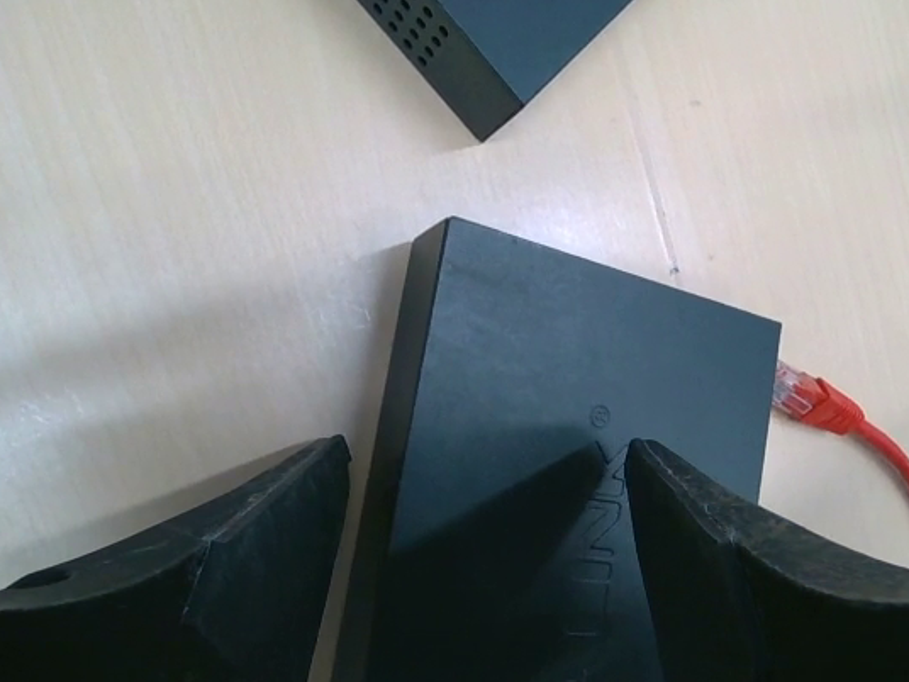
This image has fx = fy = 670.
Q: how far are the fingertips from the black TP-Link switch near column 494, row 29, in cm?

Right now, the black TP-Link switch near column 494, row 29 is 9.3 centimetres from the gripper tips.

